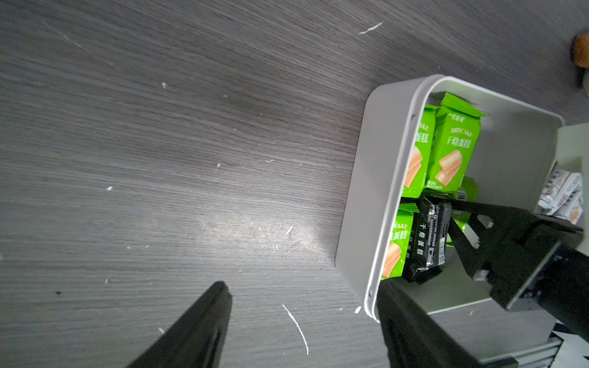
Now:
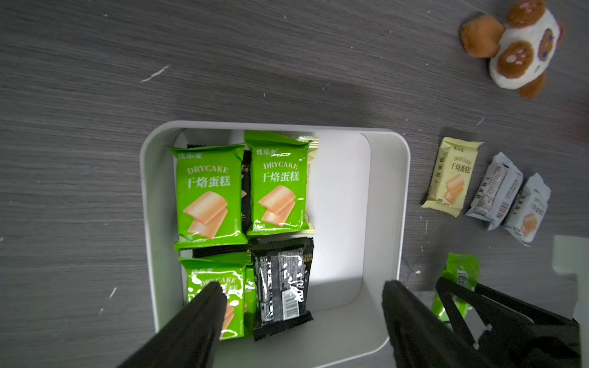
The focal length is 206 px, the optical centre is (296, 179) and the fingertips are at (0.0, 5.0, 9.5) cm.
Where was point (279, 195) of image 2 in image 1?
[452, 158]
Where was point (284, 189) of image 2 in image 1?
[457, 153]
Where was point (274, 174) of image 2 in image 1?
[455, 139]
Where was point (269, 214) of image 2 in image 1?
[441, 174]
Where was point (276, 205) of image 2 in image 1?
[448, 167]
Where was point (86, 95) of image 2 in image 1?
[317, 37]
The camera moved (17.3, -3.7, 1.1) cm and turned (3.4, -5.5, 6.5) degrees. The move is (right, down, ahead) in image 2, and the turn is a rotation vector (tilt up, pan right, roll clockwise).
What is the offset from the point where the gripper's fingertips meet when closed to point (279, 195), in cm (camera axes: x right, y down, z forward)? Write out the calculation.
Same point in image 1: (452, 158)
Lens distortion: small
Corrected for the turn = (452, 158) rotated by (-3.4, 5.5, -6.5) degrees = (481, 149)
Disparity in x = 481 - 279 = 202 px
Pixels from centre = 481 - 296 = 185 px
Depth = (focal length * move right - pixels from centre * move ahead) / disparity = (206 * 17.3 - 185 * 1.1) / 202 = (3563.8 - 203.5) / 202 = 3360.3 / 202 = 16.6 cm
Right of the camera = (x - centre x) * depth / focal length = (279 - 296) * 16.6 / 206 = -1.4 cm
Down from the camera = (y - centre y) * depth / focal length = (195 - 179) * 16.6 / 206 = 1.3 cm
From the fingertips = (right, down, depth) - fingertips = (-1.4, 1.3, 16.6) - (0.0, 5.0, 9.5) = (-1.4, -3.7, 7.1) cm
If I closed now, would that point be between the fingertips? no
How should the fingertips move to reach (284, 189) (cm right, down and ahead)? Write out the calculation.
Same point in image 1: (457, 153)
Lens distortion: small
Corrected for the turn = (457, 153) rotated by (-3.4, 5.5, -6.5) degrees = (486, 143)
Disparity in x = 486 - 284 = 202 px
Pixels from centre = 486 - 296 = 190 px
Depth = (focal length * move right - pixels from centre * move ahead) / disparity = (206 * 17.3 - 190 * 1.1) / 202 = (3563.8 - 209) / 202 = 3354.8 / 202 = 16.6 cm
Right of the camera = (x - centre x) * depth / focal length = (284 - 296) * 16.6 / 206 = -1.0 cm
Down from the camera = (y - centre y) * depth / focal length = (189 - 179) * 16.6 / 206 = 0.8 cm
From the fingertips = (right, down, depth) - fingertips = (-1.0, 0.8, 16.6) - (0.0, 5.0, 9.5) = (-1.0, -4.2, 7.1) cm
If I closed now, would that point be between the fingertips? no
